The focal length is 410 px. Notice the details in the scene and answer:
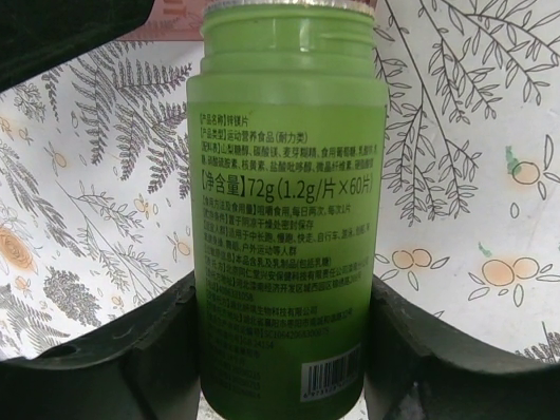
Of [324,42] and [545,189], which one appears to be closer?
[324,42]

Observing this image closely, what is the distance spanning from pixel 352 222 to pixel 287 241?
16 mm

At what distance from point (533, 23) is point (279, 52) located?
83 millimetres

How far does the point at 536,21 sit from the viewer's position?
0.380 feet

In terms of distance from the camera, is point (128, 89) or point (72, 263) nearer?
point (128, 89)

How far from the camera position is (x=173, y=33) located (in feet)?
0.40

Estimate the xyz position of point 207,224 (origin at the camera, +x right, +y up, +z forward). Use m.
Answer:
(-0.017, -0.003, 0.096)

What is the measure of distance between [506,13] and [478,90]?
22mm

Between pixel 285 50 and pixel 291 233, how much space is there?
3.7cm

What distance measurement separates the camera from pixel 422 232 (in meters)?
0.16

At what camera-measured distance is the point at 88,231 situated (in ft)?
0.86

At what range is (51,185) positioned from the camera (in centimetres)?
25.5

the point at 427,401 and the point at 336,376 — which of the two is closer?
the point at 427,401

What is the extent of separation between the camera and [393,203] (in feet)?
0.53

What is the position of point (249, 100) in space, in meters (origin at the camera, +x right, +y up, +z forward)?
(-0.006, 0.022, 0.082)

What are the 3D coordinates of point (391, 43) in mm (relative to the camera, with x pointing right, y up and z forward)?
(36, 54, 135)

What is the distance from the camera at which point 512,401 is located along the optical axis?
0.05 metres

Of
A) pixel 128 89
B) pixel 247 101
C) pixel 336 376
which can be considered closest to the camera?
pixel 247 101

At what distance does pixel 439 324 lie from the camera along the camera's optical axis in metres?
0.09

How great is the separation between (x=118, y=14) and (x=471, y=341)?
11.0 cm

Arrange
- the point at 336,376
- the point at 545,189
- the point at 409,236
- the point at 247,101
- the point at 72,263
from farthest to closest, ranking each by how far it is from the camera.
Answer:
the point at 72,263 > the point at 409,236 > the point at 545,189 > the point at 336,376 > the point at 247,101

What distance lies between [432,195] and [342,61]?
0.283 ft

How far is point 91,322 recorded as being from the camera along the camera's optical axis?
32.5cm
